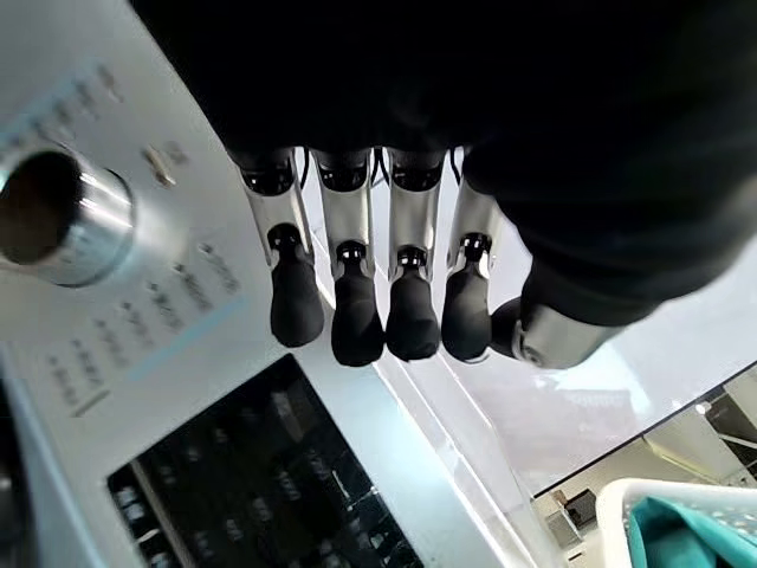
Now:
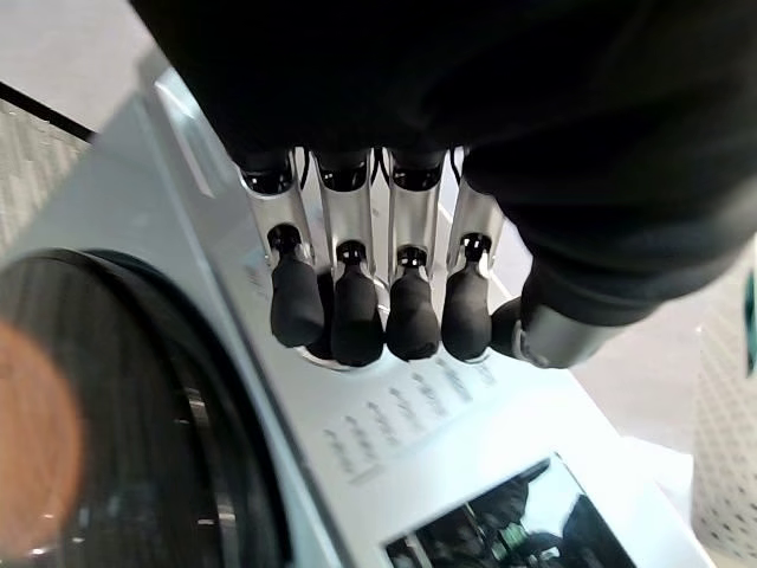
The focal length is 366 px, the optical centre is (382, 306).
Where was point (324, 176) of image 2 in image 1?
on the gripper
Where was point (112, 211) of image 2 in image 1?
out of view
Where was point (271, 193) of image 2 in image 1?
on the gripper
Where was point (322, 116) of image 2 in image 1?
on the gripper
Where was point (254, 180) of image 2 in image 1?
on the gripper
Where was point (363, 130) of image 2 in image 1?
on the gripper
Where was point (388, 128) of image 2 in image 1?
on the gripper
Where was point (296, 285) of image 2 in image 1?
on the gripper
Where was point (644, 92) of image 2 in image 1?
on the gripper
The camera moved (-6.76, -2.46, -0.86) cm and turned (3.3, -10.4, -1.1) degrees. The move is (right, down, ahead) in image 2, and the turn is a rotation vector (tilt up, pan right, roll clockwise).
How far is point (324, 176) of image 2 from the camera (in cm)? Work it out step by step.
Match in image 1: it moves with the camera, so can't triangulate
Depth by eye ≈ 11.7 cm
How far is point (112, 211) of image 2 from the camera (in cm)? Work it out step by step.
Match in image 1: out of view, so can't triangulate
Depth by eye ≈ 33.2 cm
